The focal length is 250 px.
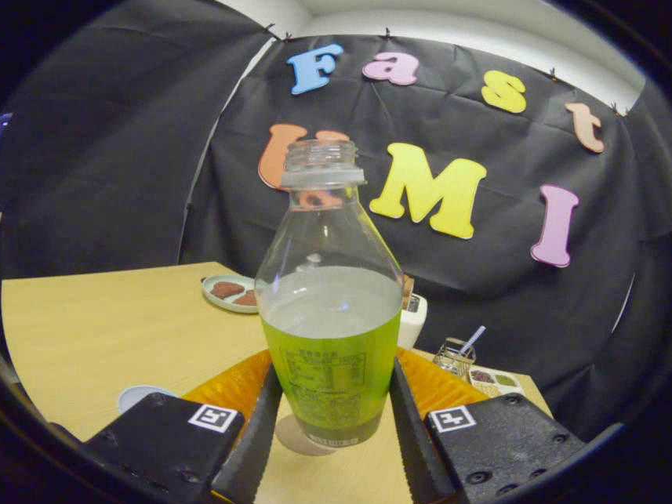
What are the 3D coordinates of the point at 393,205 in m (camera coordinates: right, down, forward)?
(0.173, -0.161, 0.742)

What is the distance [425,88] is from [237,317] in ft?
3.420

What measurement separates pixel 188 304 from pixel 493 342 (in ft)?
2.925

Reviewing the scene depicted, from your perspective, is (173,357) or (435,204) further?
(435,204)

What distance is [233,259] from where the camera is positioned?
896 millimetres

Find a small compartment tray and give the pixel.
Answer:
(497, 381)

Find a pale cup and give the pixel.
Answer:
(140, 394)

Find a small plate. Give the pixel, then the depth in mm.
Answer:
(229, 290), 664 mm

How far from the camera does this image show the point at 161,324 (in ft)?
1.369

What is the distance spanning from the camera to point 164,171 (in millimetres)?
787

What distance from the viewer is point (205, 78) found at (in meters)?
0.728

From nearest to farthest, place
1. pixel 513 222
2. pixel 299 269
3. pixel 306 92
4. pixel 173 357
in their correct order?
pixel 299 269
pixel 173 357
pixel 513 222
pixel 306 92

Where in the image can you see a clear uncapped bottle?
[332,306]

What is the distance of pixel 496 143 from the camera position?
0.630 m

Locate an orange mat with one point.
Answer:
(231, 386)

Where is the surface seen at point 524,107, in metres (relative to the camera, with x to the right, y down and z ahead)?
(0.694, -0.609, 0.566)

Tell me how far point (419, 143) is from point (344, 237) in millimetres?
782

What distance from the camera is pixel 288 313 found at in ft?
0.299

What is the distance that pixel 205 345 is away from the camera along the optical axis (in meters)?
0.413

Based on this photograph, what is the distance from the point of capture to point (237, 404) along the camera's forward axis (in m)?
0.081

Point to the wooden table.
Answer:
(103, 330)

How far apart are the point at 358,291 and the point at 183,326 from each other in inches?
20.42
